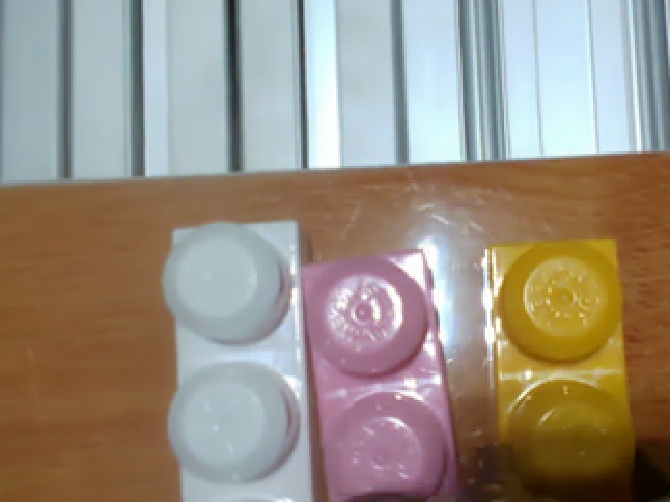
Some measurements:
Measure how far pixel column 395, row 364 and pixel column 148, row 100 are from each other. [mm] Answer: 107 mm
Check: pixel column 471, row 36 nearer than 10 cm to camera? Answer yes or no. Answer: no
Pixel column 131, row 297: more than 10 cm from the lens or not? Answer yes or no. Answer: yes
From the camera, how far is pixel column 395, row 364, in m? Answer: 0.210 m
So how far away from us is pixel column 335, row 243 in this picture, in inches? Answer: 9.8 in
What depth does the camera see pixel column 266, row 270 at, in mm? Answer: 214 mm
